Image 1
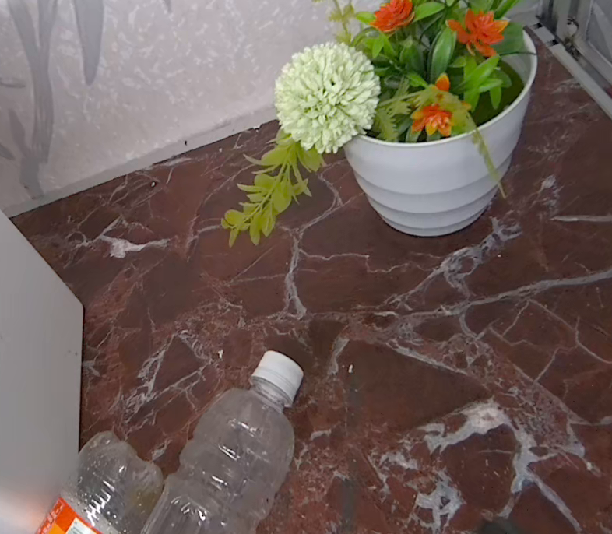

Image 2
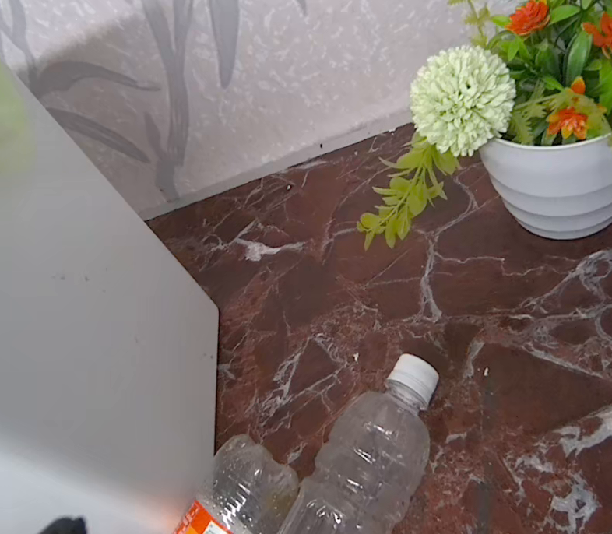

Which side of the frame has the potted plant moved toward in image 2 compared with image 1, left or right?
right

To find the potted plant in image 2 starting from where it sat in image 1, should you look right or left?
right

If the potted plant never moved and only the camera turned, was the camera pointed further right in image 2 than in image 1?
no

